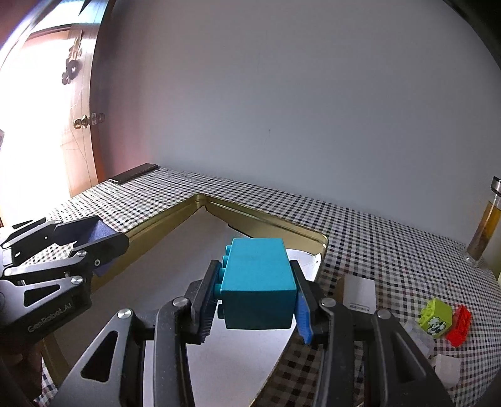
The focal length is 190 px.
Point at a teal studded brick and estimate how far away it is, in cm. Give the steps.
Position in the image: (258, 285)
Endpoints: (220, 283), (296, 283)
Apparent size = 296 - 220 = 76 px
True size ≈ 3.8 cm
Depth = focal length × true size / apparent size = 190 × 3.8 / 76 = 9.5 cm
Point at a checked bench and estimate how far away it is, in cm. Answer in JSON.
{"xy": [392, 251], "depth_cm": 27.0}
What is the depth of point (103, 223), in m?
0.131
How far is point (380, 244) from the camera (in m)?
0.287
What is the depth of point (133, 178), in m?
0.474
